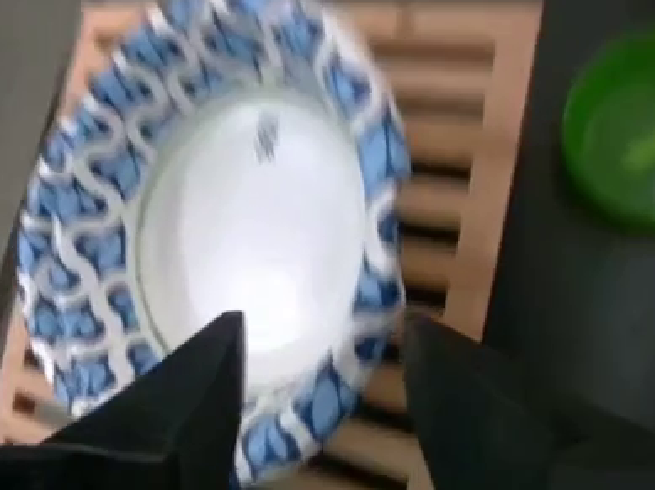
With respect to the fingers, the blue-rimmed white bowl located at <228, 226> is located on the left.
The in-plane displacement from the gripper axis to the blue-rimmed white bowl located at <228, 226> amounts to 3.3 centimetres left and 2.7 centimetres down.
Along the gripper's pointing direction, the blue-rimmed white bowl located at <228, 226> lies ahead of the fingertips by 14.9 centimetres.
